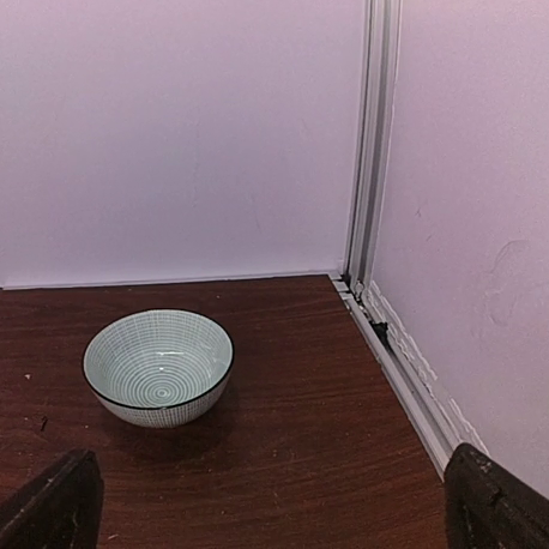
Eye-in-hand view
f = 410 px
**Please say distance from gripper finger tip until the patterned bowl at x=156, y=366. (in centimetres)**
roughly 23.8 cm

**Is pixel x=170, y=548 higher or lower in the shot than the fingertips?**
lower

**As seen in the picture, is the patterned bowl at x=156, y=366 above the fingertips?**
yes

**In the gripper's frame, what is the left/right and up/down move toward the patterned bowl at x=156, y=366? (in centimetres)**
left: 8.9 cm, down: 11.7 cm

